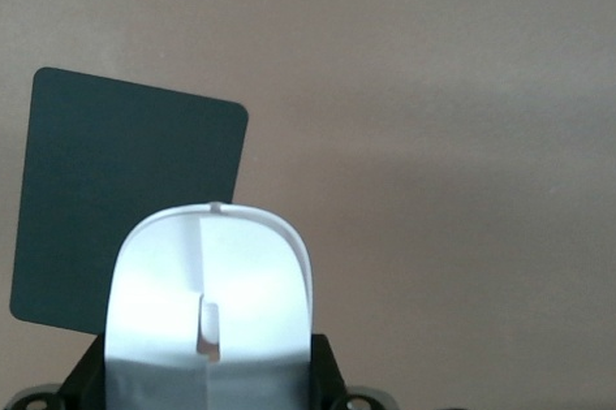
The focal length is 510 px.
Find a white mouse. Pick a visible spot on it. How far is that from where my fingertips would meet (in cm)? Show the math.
Where the fingertips would meet: pixel (210, 374), depth ~ 16.4 cm
White mouse: pixel (207, 324), depth ~ 13.1 cm
Forward = object depth - fingertip depth = 13.1 - 16.4 = -3.3 cm
Right of the fingertips ~ 0.1 cm
Down from the fingertips ~ -2.6 cm
Straight-line distance = sqrt(forward**2 + right**2 + down**2) = sqrt((-3.3)**2 + 0.1**2 + (-2.6)**2) = 4.2 cm
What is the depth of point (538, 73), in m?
0.372
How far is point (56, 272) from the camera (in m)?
0.406
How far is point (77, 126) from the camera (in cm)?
38.1
